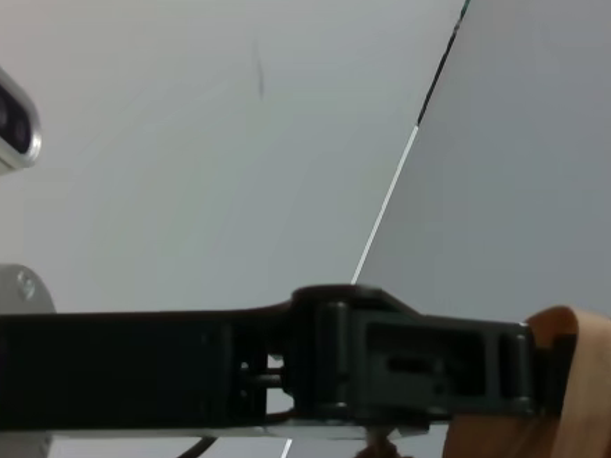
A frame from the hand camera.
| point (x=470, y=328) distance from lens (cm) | 17 |
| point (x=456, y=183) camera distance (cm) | 72 |
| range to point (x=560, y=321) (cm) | 19 |
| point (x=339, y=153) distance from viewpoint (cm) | 75 |
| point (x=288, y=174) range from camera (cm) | 73 |
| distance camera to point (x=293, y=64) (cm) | 72 |
